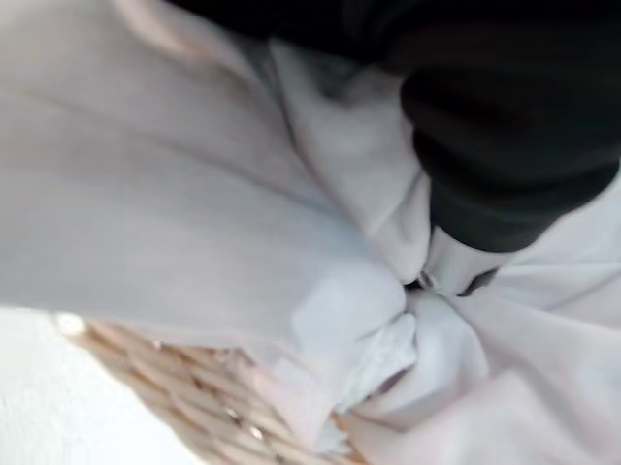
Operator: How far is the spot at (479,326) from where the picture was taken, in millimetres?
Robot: 119 millimetres or so.
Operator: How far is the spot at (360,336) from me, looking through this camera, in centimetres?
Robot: About 9.4 centimetres.
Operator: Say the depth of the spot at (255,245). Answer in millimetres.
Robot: I'd estimate 76 millimetres.
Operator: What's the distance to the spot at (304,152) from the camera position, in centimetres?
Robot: It's 8.2 centimetres away.
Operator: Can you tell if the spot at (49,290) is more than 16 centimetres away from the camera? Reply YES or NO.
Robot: NO
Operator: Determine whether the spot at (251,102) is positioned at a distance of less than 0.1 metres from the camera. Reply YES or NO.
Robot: YES
